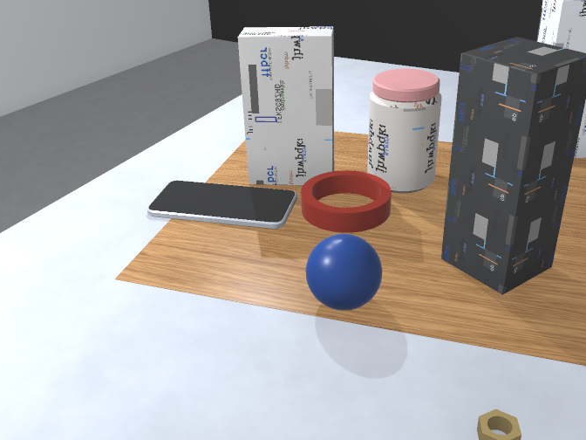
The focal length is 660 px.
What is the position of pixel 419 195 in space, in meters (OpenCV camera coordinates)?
(0.146, -0.029, 0.761)

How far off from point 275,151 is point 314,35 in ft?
0.469

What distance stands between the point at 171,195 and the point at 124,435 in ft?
1.131

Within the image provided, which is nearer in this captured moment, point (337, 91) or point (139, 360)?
point (139, 360)

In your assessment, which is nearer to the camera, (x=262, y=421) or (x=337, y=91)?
(x=262, y=421)

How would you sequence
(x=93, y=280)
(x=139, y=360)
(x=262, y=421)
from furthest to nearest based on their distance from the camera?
(x=93, y=280) → (x=139, y=360) → (x=262, y=421)

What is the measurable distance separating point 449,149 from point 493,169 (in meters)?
0.313

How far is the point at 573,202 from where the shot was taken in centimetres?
73.4

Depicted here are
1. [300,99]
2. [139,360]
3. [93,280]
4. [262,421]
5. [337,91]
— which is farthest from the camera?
[337,91]

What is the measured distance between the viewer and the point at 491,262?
0.593 meters

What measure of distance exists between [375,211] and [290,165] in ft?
0.445

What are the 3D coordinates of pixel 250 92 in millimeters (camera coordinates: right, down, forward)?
(-47, -142, 738)

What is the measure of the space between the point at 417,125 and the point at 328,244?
0.225 m

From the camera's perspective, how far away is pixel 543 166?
21.58 inches

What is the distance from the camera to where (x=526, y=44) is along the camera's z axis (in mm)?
558

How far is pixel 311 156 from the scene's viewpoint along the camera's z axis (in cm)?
77.0

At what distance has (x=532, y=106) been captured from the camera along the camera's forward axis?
50.5 centimetres

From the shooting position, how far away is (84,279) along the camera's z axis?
638 mm

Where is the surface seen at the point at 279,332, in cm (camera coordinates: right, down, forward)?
(-1.2, 9.6, 56.2)

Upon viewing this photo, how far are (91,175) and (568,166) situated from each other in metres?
2.541

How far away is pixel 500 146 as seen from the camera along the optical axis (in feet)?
1.780

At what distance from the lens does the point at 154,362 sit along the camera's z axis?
0.534 m
